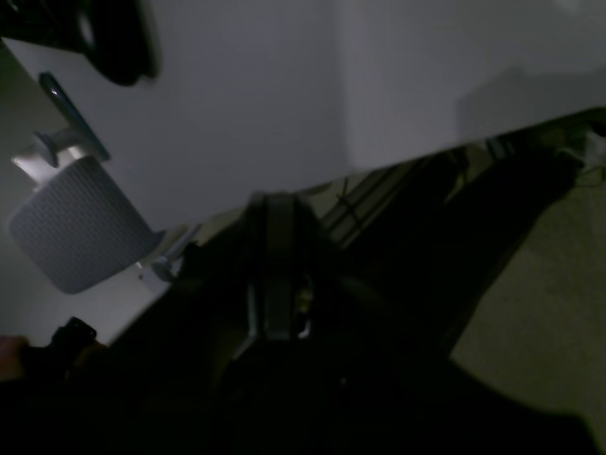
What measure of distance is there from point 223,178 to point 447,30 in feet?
0.74

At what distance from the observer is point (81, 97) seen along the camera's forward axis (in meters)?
0.45

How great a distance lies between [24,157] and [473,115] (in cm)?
352.8

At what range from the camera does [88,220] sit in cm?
121.3

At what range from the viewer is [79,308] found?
10.007ft

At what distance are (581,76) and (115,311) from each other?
3.68 m

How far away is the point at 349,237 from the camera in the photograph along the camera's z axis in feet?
1.89

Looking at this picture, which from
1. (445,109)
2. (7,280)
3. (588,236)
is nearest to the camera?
(445,109)

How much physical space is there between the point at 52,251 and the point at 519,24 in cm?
145.6

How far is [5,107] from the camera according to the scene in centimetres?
278.3

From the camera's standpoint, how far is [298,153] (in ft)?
0.71

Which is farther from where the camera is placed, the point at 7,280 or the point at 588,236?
the point at 7,280

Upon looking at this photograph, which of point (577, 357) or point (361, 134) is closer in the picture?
point (361, 134)

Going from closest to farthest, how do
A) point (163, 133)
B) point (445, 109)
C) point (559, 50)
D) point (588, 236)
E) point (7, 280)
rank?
1. point (559, 50)
2. point (445, 109)
3. point (163, 133)
4. point (588, 236)
5. point (7, 280)

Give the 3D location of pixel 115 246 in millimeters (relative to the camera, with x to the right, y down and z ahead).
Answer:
(-724, 72, 1269)

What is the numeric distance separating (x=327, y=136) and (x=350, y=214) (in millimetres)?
397

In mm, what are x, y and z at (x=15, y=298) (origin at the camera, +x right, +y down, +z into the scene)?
(-2571, 634, 2839)

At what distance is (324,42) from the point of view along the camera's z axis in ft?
0.51

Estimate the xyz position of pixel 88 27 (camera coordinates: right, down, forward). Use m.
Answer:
(-0.153, -0.143, 0.233)

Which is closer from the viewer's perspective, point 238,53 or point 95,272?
point 238,53

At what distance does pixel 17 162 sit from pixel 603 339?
12.205ft

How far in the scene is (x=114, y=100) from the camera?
37.0cm

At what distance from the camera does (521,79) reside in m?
0.12
